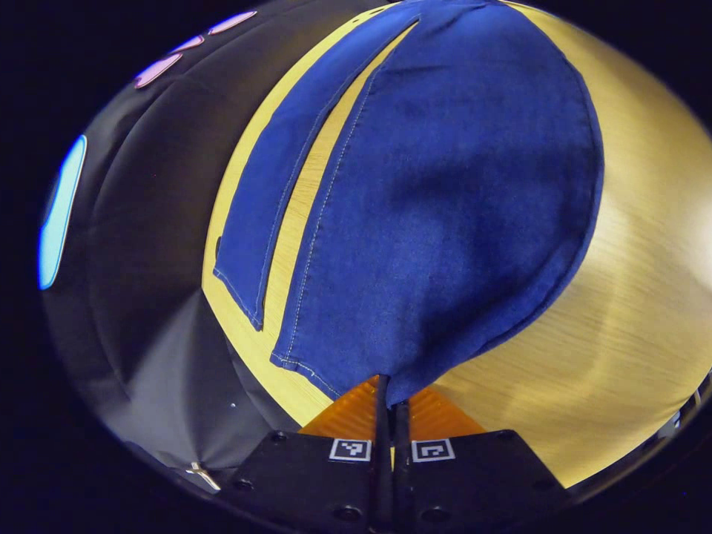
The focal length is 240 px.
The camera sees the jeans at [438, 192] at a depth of 4.7 inches.
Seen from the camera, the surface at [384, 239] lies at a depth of 5.6 inches.
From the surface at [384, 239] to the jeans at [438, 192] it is 1.8 inches.
